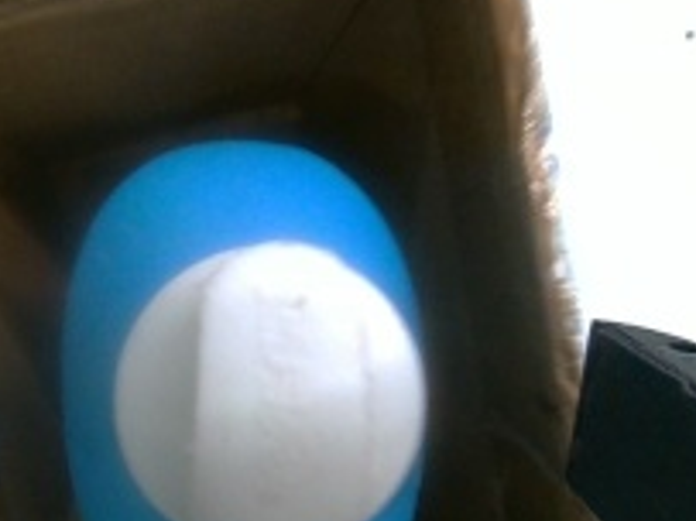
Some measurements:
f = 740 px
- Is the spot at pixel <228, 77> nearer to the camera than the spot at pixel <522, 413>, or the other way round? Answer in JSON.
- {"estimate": "spot at pixel <522, 413>"}
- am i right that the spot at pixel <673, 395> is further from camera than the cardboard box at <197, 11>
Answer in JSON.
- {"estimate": false}
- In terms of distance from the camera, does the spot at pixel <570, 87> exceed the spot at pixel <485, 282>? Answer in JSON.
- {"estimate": true}
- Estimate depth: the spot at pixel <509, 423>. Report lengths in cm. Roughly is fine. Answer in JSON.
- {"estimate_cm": 13}
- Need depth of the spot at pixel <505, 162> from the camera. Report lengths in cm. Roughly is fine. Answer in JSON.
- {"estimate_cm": 12}
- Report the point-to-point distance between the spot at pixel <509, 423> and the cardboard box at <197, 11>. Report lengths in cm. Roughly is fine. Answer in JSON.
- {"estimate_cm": 9}
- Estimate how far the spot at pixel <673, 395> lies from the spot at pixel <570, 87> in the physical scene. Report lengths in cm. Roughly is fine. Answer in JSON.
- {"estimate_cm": 23}
